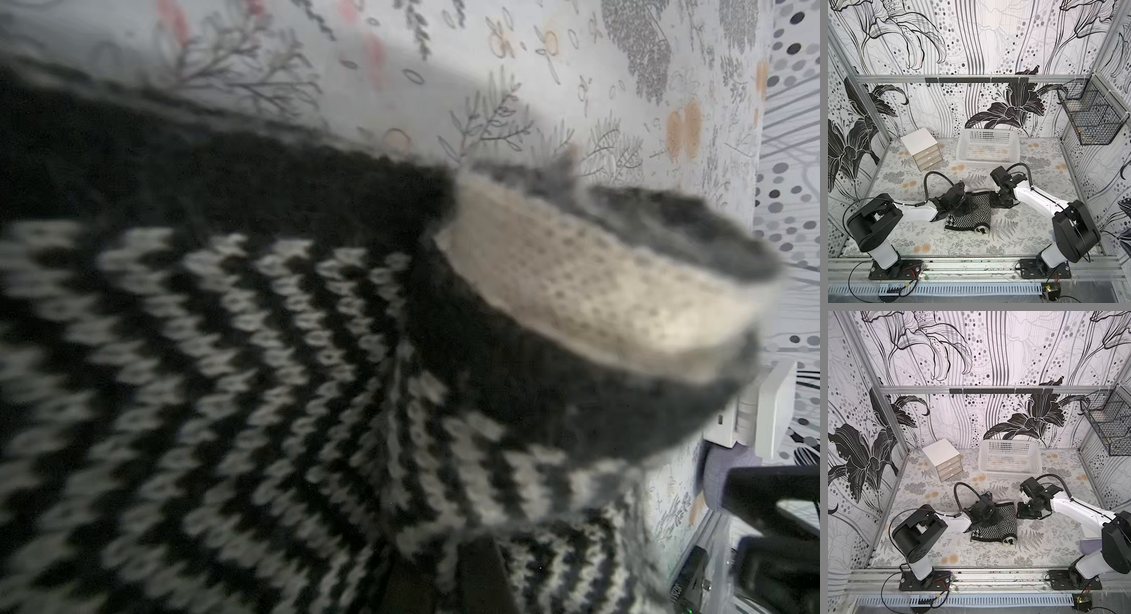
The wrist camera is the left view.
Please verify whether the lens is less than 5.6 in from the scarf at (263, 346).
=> Yes
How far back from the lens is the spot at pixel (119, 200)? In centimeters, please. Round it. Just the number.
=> 6
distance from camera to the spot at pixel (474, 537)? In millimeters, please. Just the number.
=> 67
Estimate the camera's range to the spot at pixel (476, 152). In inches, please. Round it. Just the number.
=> 4
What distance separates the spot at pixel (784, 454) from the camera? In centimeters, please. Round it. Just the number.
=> 44
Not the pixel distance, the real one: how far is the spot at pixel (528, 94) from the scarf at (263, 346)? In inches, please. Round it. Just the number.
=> 5
